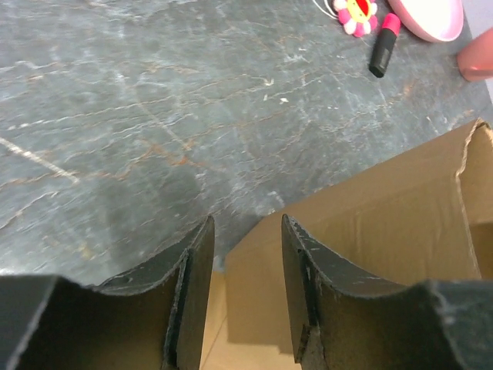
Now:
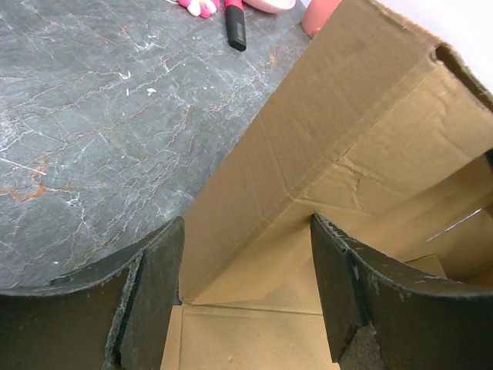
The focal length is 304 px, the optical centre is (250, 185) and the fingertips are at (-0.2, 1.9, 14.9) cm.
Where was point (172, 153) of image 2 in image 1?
[281, 159]
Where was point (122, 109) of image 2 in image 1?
[256, 111]
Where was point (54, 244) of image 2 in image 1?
[180, 202]
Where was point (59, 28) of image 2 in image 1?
[235, 33]
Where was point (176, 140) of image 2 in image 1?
[288, 149]
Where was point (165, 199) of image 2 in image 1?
[261, 195]
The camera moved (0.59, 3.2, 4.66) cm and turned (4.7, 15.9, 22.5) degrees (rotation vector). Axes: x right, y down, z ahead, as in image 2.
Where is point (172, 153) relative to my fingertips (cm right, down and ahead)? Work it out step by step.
Match in image 1: (281, 159)
Lens distortion: small
Corrected for the turn = (281, 159) rotated by (-4.7, -15.9, -22.5) degrees = (191, 190)
Parallax in y = 190 − 153 = 37 px
Pixels from centre = 190 − 185 = 5 px
Depth = (focal length × move down − pixels from centre × move ahead) ÷ parallax = (304 × 3.2 − 5 × 4.66) ÷ 37 = (972.8 − 23.3) ÷ 37 = 949.5 ÷ 37 = 25.7 cm
Right of the camera = (x − centre x) × depth ÷ focal length = (172 − 250) × 25.7 ÷ 304 = -6.6 cm
Down from the camera = (y − centre y) × depth ÷ focal length = (153 − 185) × 25.7 ÷ 304 = -2.7 cm
From the fingertips = (right, down, depth) − fingertips = (-6.6, -2.7, 25.7) − (-0.2, 1.9, 14.9) = (-6.4, -4.6, 10.8) cm
If I closed now, would that point be between the fingertips? no
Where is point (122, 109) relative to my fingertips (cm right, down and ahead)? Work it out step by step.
Match in image 1: (256, 111)
Lens distortion: small
Corrected for the turn = (256, 111) rotated by (-4.7, -15.9, -22.5) degrees = (147, 154)
Parallax in y = 154 − 109 = 45 px
Pixels from centre = 154 − 185 = -31 px
Depth = (focal length × move down − pixels from centre × move ahead) ÷ parallax = (304 × 3.2 − (-31) × 4.66) ÷ 45 = (972.8 − (-144.46)) ÷ 45 = 1117.26 ÷ 45 = 24.8 cm
Right of the camera ≈ -10.7 cm
Down from the camera ≈ -6.4 cm
From the fingertips = (right, down, depth) − fingertips = (-10.7, -6.4, 24.8) − (-0.2, 1.9, 14.9) = (-10.5, -8.3, 9.9) cm
If I closed now, would that point be between the fingertips? no
